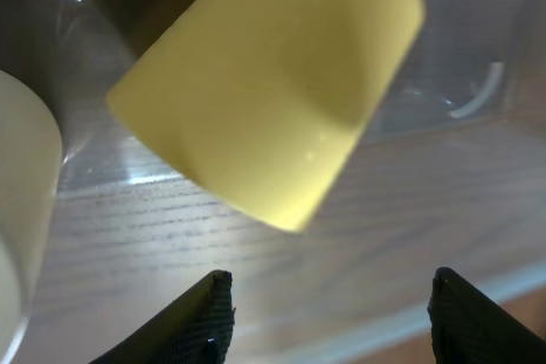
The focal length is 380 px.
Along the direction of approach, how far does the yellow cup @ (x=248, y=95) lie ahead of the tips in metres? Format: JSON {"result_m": 0.018}
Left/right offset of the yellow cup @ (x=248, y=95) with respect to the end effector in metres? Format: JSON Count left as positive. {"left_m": 0.017}
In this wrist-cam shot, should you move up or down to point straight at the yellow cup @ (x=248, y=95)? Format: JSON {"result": "up"}
